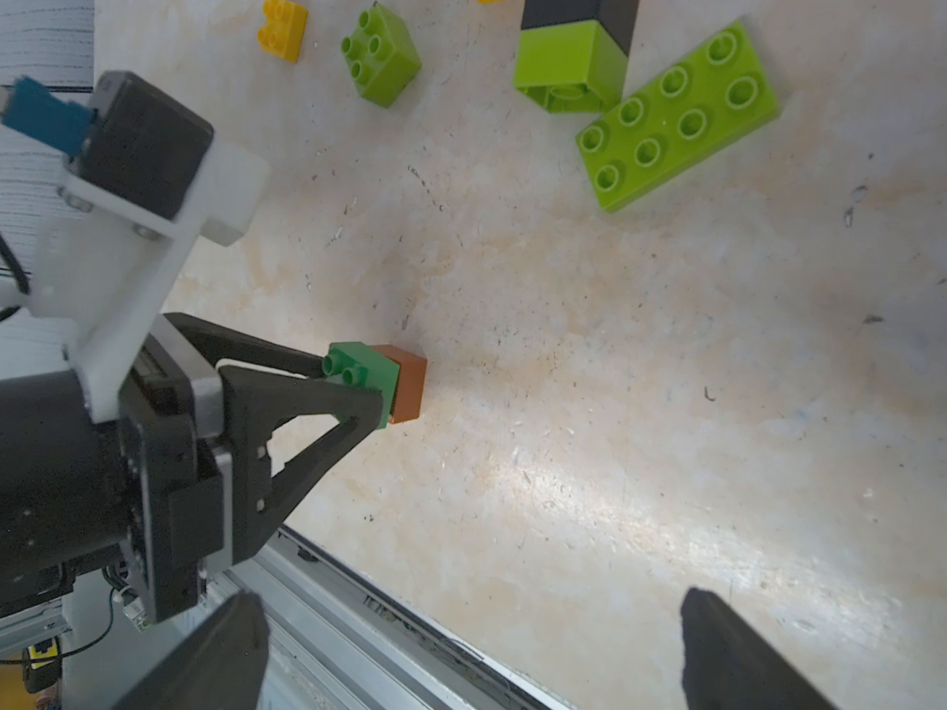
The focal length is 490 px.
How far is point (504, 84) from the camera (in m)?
0.224
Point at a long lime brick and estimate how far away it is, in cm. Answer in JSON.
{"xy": [677, 116], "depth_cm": 16.9}
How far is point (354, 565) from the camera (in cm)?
30.1
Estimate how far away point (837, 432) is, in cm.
15.2
